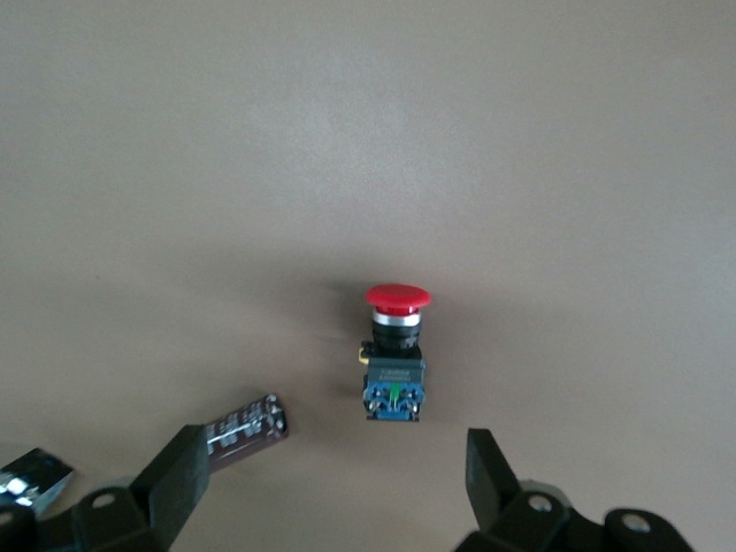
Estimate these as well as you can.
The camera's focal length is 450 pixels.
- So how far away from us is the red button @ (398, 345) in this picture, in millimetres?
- 262 millimetres
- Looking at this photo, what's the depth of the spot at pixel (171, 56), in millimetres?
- 262 millimetres
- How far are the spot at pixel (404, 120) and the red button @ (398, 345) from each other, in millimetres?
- 135 millimetres
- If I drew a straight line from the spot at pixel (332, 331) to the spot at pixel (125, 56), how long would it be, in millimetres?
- 207 millimetres
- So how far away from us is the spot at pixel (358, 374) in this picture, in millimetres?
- 292 millimetres
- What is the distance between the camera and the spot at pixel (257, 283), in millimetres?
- 282 millimetres
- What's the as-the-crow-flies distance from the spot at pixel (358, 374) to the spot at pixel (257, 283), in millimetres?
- 88 millimetres
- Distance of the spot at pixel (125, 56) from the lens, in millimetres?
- 261 millimetres
